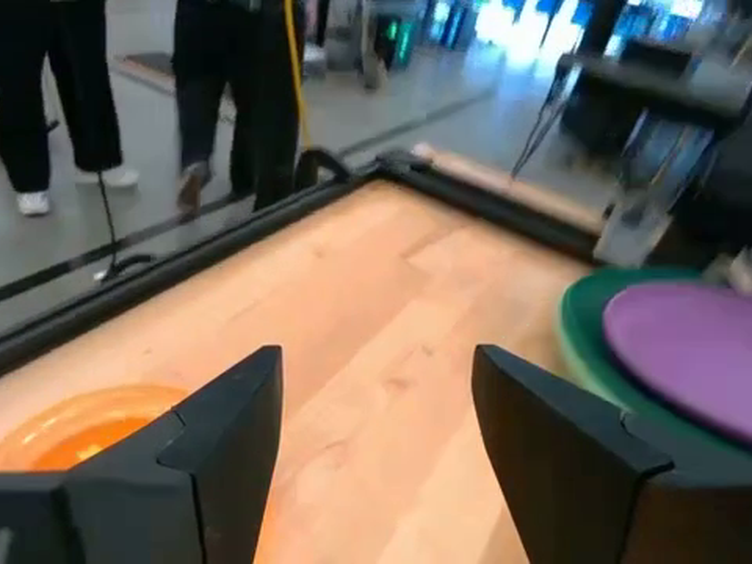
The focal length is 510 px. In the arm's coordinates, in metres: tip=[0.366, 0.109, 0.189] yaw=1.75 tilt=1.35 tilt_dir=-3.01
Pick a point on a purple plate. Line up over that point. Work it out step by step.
Purple plate: pixel (724, 353)
Where the gripper would land: below the image
Error right in the image ≈ 0.316 m
Error up in the image ≈ 0.213 m
Image right, in the arm's axes = (cos(yaw), sin(yaw)) = (cos(1.75), sin(1.75)) = (-0.178, 0.984)
Image up, in the arm's axes = (-sin(yaw), cos(yaw)) = (-0.984, -0.178)
Move = error right · image right + error up · image up = 0.316 · (-0.178, 0.984) + 0.213 · (-0.984, -0.178) = (-0.266, 0.273) m
New position = tip + move = (0.366, 0.109) + (-0.266, 0.273) = (0.100, 0.382) m
Length of the move = √((-0.266)² + 0.273²) = 0.381 m
Lined up to begin with (within 0.02 m)? 0.381 ≥ 0.02, so no
